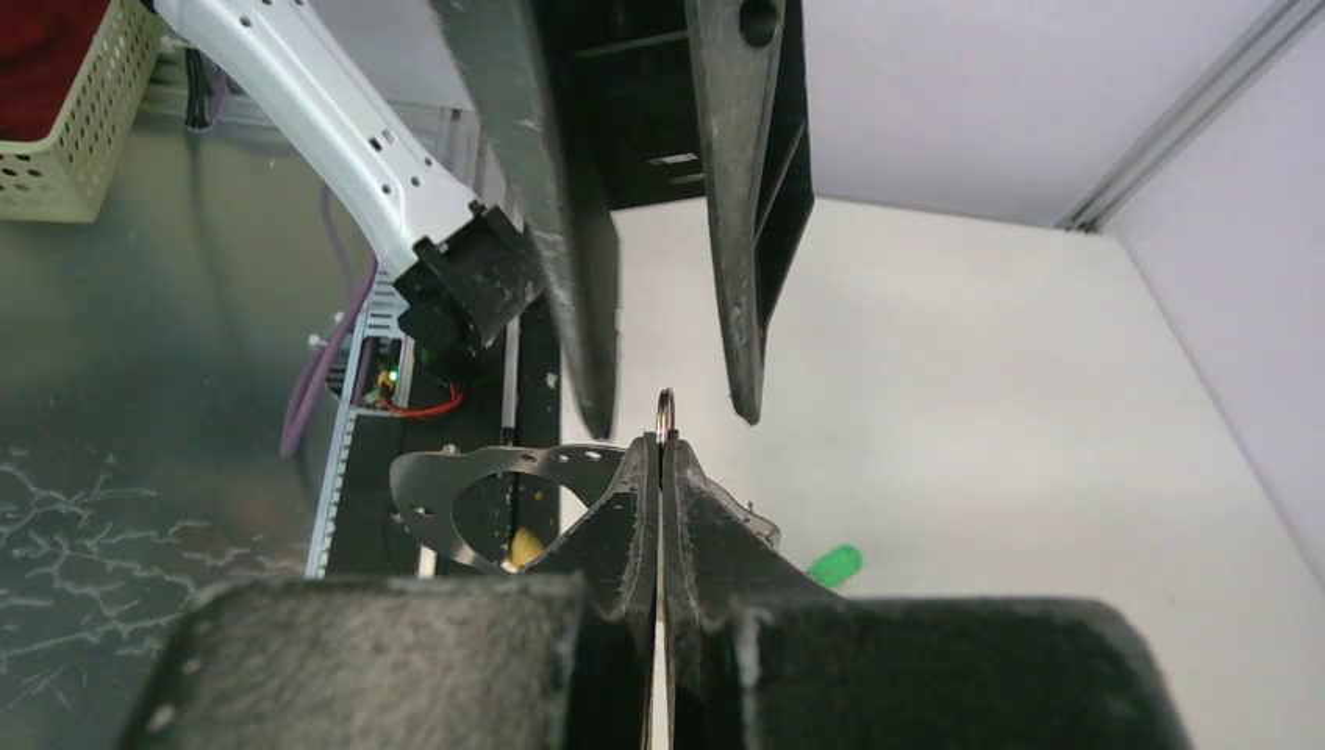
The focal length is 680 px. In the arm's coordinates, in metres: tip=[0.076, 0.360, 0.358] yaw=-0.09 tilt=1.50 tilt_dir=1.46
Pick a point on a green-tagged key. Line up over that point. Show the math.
Green-tagged key: at (839, 563)
Going straight down, the gripper lands at: (551, 703)
Offset right in the picture ~ 0.212 m
Offset up in the picture ~ 0.106 m
Picture right, in the arm's axes = (cos(yaw), sin(yaw)) = (cos(-0.09), sin(-0.09)) = (0.996, -0.090)
Picture up, in the arm's axes = (-sin(yaw), cos(yaw)) = (0.090, 0.996)
Move = offset right * picture right + offset up * picture up = 0.212 * (0.996, -0.090) + 0.106 * (0.090, 0.996) = (0.221, 0.086) m
Target = tip + move = (0.076, 0.360) + (0.221, 0.086) = (0.297, 0.446) m
Distance to move = sqrt(0.221**2 + 0.086**2) = 0.237 m
Lined up already (within 0.02 m)? 0.237 >= 0.02, so no
